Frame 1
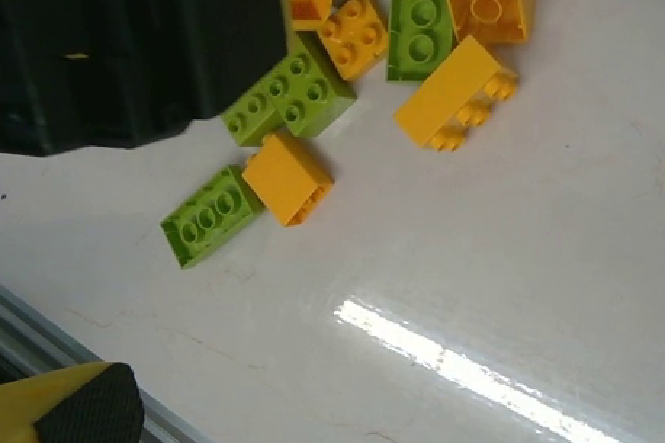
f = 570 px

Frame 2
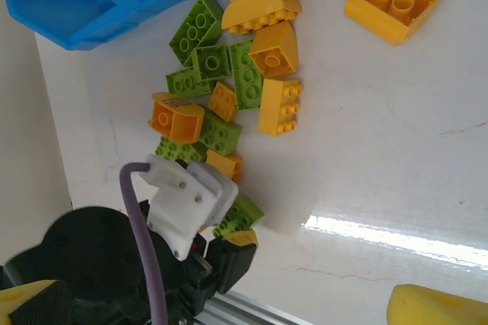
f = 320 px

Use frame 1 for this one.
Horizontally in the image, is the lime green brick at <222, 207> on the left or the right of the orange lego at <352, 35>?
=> left
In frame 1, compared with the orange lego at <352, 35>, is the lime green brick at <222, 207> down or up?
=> down
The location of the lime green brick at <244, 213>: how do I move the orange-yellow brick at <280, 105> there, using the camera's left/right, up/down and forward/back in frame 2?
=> left 2.6 centimetres / down 9.9 centimetres / forward 7.3 centimetres
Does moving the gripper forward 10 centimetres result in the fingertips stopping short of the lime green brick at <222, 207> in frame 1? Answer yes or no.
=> yes
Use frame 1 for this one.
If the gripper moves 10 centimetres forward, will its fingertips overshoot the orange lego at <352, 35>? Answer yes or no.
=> no
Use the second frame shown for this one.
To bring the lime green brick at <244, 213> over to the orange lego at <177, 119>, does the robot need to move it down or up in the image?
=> up
